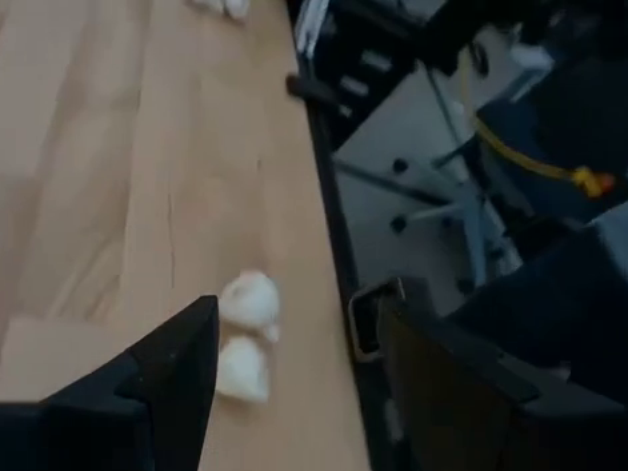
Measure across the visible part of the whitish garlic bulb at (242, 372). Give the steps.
True size ≈ 3.2 cm
Opposite edges: (242, 336), (242, 399)
Size in pixels = 399 - 336 = 63 px
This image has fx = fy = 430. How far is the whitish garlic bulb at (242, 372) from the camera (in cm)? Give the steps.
Depth = focal length × true size / size in pixels = 430 × 3.2 / 63 = 21.8 cm
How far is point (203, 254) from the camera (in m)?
0.264
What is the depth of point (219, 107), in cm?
34.1
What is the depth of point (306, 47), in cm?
45.8
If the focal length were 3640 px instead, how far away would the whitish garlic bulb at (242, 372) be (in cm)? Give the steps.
Depth = focal length × true size / size in pixels = 3640 × 3.2 / 63 = 184.9 cm
